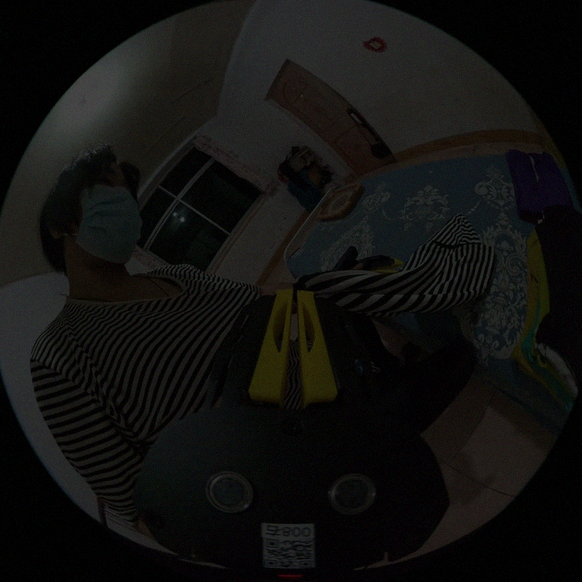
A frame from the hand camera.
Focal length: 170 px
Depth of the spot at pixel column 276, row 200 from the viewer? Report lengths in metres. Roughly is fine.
Around 3.5 m.
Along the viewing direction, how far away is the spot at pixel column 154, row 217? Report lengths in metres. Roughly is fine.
Around 3.0 m.
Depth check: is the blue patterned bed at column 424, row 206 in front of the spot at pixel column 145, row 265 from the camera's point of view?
Yes.
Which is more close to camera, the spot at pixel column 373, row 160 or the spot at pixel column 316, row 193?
The spot at pixel column 373, row 160.
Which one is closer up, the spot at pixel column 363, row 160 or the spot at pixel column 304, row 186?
The spot at pixel column 363, row 160.
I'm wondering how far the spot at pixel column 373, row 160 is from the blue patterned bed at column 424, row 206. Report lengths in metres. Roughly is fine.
Around 2.7 m.
